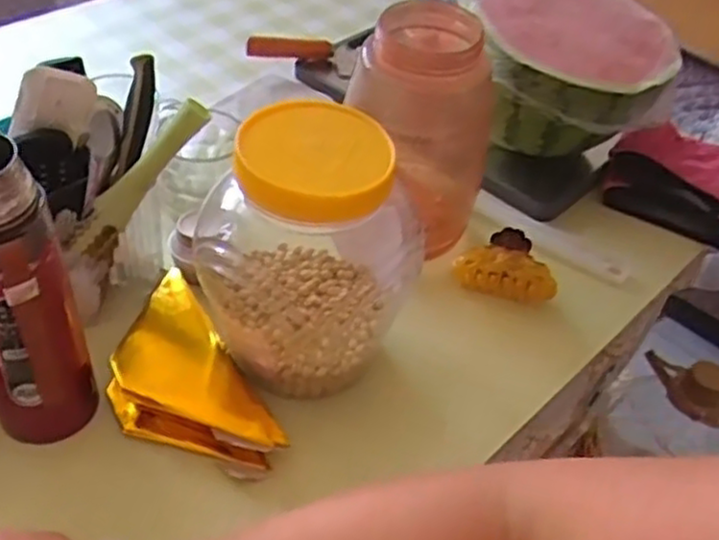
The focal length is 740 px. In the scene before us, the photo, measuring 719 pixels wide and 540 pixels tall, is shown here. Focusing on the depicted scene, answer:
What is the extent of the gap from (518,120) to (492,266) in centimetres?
14.4

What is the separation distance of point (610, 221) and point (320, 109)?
1.190ft

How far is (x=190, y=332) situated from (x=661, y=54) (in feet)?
1.645

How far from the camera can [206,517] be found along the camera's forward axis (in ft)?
1.566

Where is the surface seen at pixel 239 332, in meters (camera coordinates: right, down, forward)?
(-0.087, 0.046, 0.534)

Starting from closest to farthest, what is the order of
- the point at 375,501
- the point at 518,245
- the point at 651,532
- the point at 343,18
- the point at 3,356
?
the point at 651,532 < the point at 375,501 < the point at 3,356 < the point at 518,245 < the point at 343,18

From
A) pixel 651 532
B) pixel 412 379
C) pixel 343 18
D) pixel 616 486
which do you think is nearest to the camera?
pixel 651 532

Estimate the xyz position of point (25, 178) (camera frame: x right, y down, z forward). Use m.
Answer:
(-0.177, -0.049, 0.384)

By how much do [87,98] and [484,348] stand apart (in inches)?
13.69

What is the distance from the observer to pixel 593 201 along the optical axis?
730mm

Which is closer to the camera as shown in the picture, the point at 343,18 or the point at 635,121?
the point at 635,121

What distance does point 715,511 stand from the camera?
0.937ft

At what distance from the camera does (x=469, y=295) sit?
2.037 feet

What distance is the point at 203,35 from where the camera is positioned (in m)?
0.908

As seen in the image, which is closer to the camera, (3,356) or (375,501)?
(375,501)

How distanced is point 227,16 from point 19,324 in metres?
0.623

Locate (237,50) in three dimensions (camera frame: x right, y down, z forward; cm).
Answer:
(-14.2, -25.5, 85.1)

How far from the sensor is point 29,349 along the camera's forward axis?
415mm

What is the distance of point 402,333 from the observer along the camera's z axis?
566 millimetres

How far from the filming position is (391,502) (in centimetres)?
35.6

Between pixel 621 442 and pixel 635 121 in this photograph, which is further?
pixel 621 442

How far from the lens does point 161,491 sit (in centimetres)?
48.1

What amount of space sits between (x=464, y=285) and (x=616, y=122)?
0.686 ft
